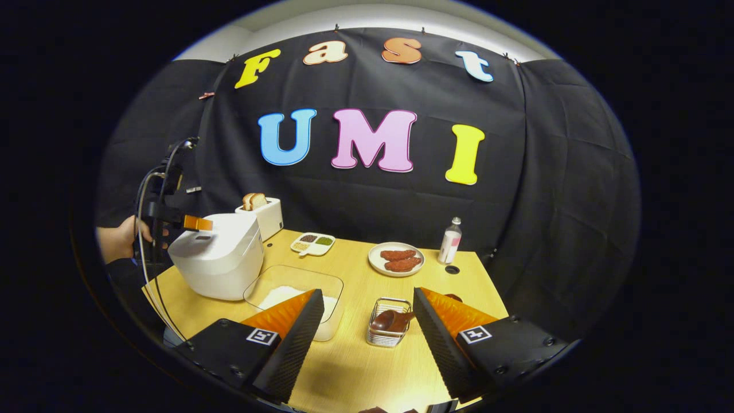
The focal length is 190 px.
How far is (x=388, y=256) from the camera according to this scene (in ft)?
2.085

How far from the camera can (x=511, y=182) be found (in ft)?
2.318

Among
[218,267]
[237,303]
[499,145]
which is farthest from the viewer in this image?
[499,145]

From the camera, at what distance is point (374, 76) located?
2.021ft

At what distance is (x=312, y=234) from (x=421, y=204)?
1.666 ft

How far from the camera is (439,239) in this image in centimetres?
84.3

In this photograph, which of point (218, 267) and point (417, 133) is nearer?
point (218, 267)

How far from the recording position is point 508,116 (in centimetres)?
59.2

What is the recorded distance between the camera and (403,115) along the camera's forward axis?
672 mm

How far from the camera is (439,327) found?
7.7 centimetres

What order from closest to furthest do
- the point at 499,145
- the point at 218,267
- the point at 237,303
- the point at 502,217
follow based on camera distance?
the point at 218,267 → the point at 237,303 → the point at 499,145 → the point at 502,217

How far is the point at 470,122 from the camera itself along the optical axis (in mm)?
645

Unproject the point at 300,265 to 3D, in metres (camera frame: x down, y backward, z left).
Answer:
(0.211, -0.571, 0.231)

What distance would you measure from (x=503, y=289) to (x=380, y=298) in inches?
31.90

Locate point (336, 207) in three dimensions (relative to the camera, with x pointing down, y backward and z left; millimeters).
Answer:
(-18, -839, 149)

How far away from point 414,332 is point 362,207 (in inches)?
24.44

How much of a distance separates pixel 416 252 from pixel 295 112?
34.54 inches

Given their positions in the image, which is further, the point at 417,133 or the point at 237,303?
the point at 417,133

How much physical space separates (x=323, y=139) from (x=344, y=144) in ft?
0.324

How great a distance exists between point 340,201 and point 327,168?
178mm

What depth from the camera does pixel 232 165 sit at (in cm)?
75.0

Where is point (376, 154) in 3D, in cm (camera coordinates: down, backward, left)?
(-27.0, -74.4, -3.4)
